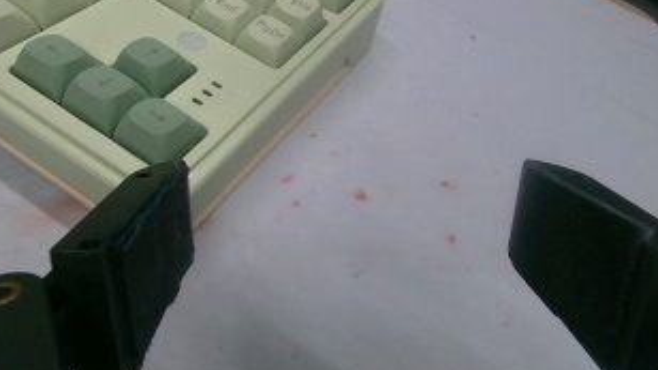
Q: Looking at the arrow key located at (112, 84), how wide is it (mm)? Roughly is fine.
A: 17 millimeters
Q: Work out how far the arrow key located at (112, 84) is from the camera's viewpoint. In mm, please. Roughly is fine.
A: 131 millimeters
